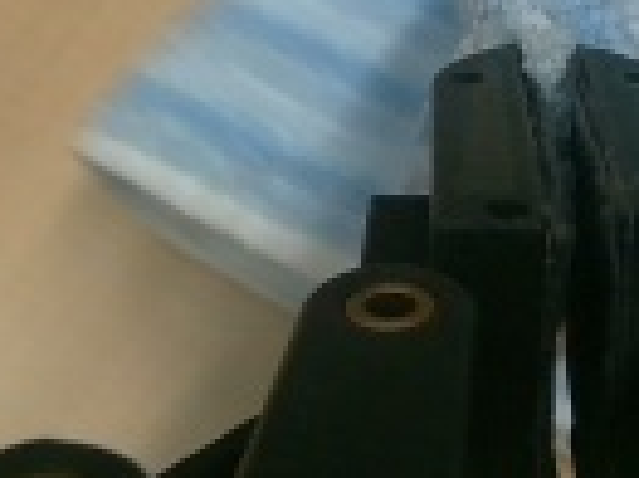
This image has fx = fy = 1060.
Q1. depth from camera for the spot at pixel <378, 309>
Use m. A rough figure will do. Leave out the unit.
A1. 0.08

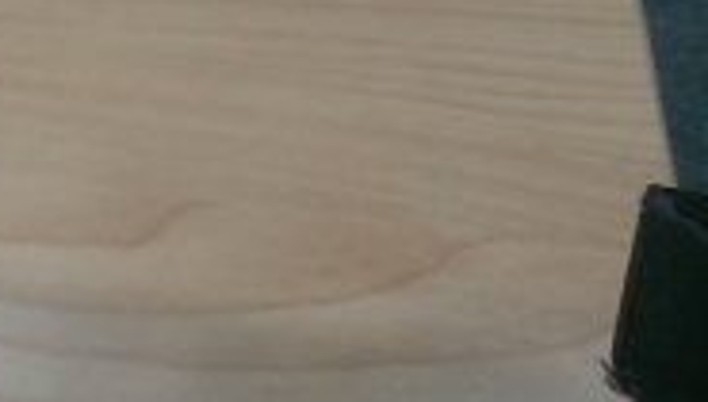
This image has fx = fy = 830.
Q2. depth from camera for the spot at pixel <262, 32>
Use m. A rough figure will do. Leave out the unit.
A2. 0.20

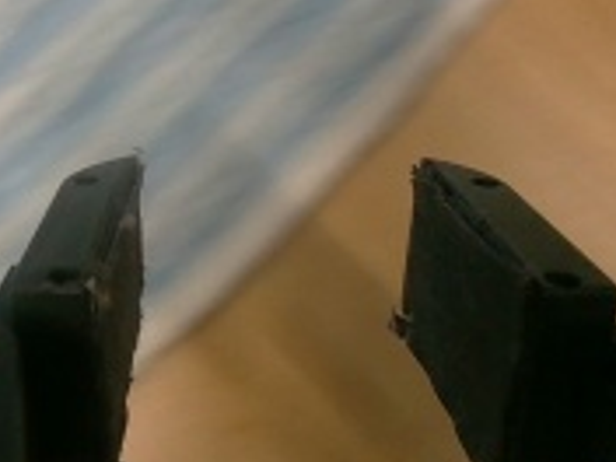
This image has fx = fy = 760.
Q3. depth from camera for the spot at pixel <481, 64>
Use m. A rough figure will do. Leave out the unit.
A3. 0.17

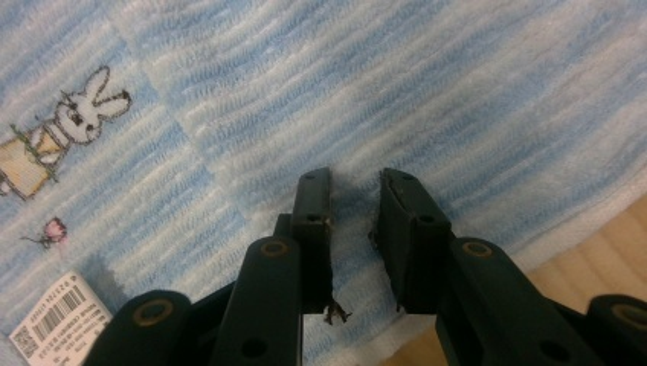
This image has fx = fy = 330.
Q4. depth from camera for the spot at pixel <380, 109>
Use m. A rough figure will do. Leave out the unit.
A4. 0.12

